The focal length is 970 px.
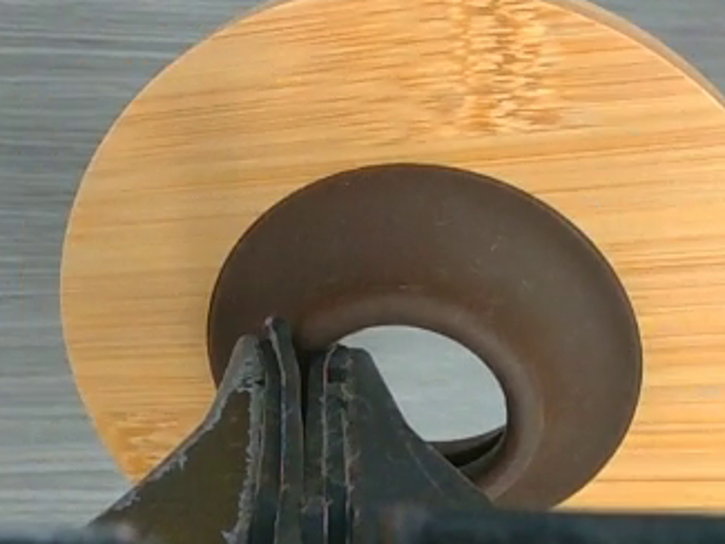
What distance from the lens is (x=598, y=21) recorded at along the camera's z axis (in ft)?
0.423

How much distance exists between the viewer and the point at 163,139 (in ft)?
0.455

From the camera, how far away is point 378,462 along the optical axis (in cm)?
9.4

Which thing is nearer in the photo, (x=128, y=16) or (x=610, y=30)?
(x=610, y=30)

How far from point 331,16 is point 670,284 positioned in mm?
62

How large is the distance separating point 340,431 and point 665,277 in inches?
2.43

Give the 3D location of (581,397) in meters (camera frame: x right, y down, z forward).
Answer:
(0.032, 0.018, 0.142)

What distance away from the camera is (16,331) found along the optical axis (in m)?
0.319

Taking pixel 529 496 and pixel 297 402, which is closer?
pixel 297 402

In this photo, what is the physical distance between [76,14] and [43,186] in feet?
0.200

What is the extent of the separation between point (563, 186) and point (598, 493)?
5.1cm

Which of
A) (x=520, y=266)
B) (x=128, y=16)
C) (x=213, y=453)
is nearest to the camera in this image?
(x=213, y=453)

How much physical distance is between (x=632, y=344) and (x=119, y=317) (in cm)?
7.8

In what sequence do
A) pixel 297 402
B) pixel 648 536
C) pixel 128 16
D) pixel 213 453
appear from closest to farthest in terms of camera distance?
1. pixel 648 536
2. pixel 213 453
3. pixel 297 402
4. pixel 128 16

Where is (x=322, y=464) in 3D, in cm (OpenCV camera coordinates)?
(-0.4, 1.9, 9.5)

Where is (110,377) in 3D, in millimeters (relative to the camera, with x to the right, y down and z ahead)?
(-41, 17, 154)

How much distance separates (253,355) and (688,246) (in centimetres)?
6.4

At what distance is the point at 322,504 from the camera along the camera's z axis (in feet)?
0.275

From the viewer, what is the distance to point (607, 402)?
0.473ft

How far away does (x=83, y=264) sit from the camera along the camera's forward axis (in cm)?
14.7

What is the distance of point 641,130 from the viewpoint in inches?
5.27

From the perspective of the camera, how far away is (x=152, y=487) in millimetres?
88
